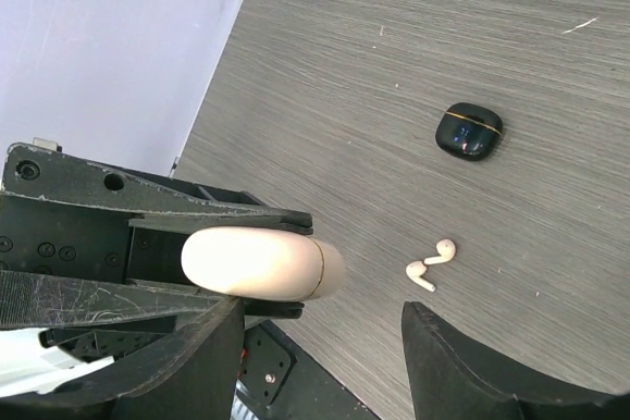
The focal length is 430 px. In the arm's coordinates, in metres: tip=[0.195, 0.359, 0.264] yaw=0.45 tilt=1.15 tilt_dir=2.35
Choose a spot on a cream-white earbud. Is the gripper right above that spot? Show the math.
Cream-white earbud: pixel (416, 269)
Where the gripper would land: (502, 324)
Offset right in the image: about -0.068 m
Offset up in the image: about 0.048 m
Image right, in the arm's axes = (cos(yaw), sin(yaw)) = (cos(0.45), sin(0.45)) = (0.900, 0.435)
Image up, in the arm's axes = (-sin(yaw), cos(yaw)) = (-0.435, 0.900)
Move = offset right * image right + offset up * image up = -0.068 * (0.900, 0.435) + 0.048 * (-0.435, 0.900) = (-0.082, 0.014) m
New position = tip + move = (0.195, 0.359) + (-0.082, 0.014) = (0.113, 0.373) m
Length of the move = sqrt((-0.082)^2 + 0.014^2) = 0.083 m
Lined up (within 0.02 m)? 0.083 >= 0.02, so no
